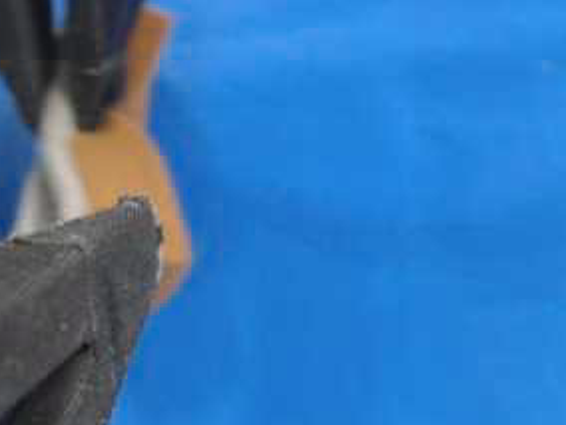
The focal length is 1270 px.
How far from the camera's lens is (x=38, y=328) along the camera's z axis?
5.00 inches

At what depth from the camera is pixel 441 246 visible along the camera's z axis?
37.7cm

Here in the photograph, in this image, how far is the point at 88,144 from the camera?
1.101 feet

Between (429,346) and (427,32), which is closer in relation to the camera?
(429,346)

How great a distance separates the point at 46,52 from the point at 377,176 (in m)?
0.111

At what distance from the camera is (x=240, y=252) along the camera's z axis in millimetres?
388

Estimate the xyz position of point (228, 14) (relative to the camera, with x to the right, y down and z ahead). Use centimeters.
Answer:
(-1.9, -6.8, 43.6)

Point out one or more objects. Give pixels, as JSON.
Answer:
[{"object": "sponge", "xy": [132, 168]}]

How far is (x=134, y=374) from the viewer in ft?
1.223

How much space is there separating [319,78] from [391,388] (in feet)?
0.365

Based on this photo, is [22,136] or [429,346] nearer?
[429,346]

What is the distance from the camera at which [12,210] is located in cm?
41.0

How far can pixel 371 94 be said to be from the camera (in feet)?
1.341

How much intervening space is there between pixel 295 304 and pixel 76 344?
238 millimetres

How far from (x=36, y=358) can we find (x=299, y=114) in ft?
0.944

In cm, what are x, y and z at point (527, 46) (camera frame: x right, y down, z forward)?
(7.9, -5.4, 40.8)

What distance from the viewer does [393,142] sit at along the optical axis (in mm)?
398

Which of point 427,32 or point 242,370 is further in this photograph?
point 427,32
